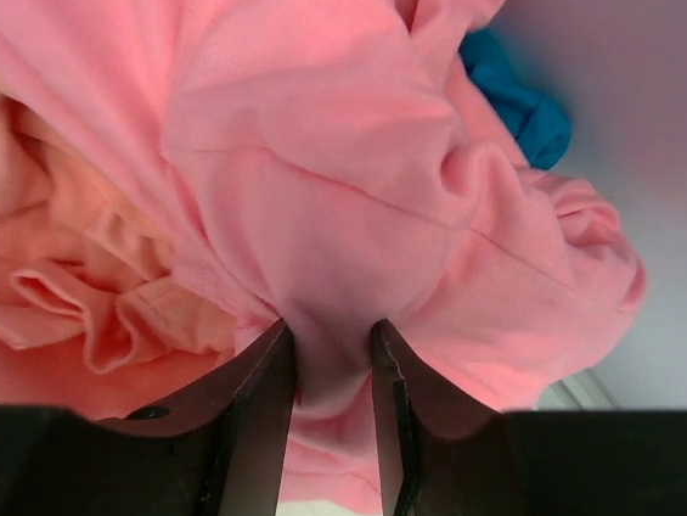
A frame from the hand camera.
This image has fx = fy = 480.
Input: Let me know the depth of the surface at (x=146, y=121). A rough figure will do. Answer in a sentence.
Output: The camera is 6 inches from the surface at (x=146, y=121).
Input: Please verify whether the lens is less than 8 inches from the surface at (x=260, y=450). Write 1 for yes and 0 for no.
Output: 1
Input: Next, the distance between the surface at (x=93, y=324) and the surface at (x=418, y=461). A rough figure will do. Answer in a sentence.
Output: The distance is about 7 inches.
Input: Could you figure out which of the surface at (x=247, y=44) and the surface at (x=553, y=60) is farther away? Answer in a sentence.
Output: The surface at (x=553, y=60), it's more distant.
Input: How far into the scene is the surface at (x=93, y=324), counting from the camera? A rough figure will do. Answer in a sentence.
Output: It's 8 inches away.
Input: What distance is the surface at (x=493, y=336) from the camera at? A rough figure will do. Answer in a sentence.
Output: It's 6 inches away.
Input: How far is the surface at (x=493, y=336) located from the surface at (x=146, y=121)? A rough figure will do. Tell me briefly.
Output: approx 5 inches
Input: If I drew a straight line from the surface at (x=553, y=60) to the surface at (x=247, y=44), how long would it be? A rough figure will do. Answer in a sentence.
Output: I'd say 5 inches.
